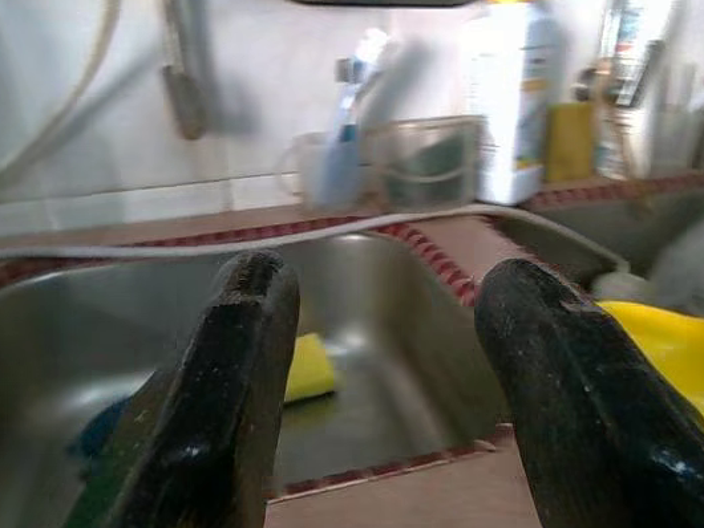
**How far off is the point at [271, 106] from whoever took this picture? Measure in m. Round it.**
0.57 m.

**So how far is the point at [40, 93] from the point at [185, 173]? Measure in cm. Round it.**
15 cm.

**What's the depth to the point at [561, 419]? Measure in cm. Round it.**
7 cm.

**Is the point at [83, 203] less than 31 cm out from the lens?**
No.

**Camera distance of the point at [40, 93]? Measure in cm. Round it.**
51 cm.

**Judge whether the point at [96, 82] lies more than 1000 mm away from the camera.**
No.

